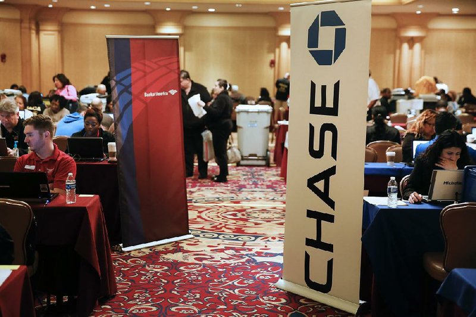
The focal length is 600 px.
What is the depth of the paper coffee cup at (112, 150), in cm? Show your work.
Opposite edges: (111, 142), (112, 161)
True size ≈ 18.5 cm
Size in pixels = √((112 − 111)² + (161 − 142)²) = 19 px
Depth = focal length × true size ÷ size in pixels = 600 × 18.5 ÷ 19 = 584.2 cm
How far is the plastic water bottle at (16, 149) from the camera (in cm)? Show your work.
Opposite edges: (15, 140), (16, 157)
True size ≈ 16.5 cm
Size in pixels = √((16 − 15)² + (157 − 140)²) = 17 px
Depth = focal length × true size ÷ size in pixels = 600 × 16.5 ÷ 17 = 582.4 cm
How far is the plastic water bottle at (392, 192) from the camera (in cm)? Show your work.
Opposite edges: (392, 176), (392, 207)
True size ≈ 21.1 cm
Size in pixels = 207 − 176 = 31 px
Depth = focal length × true size ÷ size in pixels = 600 × 21.1 ÷ 31 = 408.4 cm
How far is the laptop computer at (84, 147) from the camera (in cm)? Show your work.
Opposite edges: (67, 149), (104, 150)
True size ≈ 35.9 cm
Size in pixels = √((104 − 67)² + (150 − 149)²) = 37 px
Depth = focal length × true size ÷ size in pixels = 600 × 35.9 ÷ 37 = 582.2 cm
